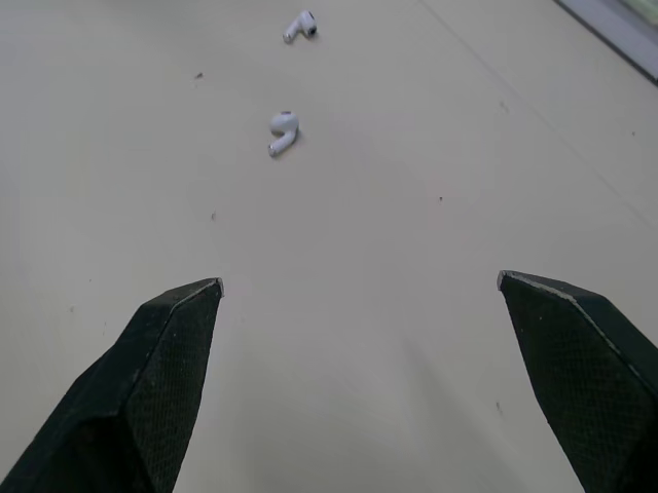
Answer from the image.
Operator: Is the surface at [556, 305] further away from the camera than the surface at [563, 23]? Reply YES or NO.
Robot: NO.
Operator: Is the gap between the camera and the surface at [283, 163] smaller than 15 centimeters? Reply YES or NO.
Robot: NO.
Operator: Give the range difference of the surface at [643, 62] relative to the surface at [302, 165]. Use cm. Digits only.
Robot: 13.0
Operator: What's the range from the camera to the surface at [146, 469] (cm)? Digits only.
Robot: 6.1
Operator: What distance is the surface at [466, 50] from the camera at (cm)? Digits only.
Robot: 33.4
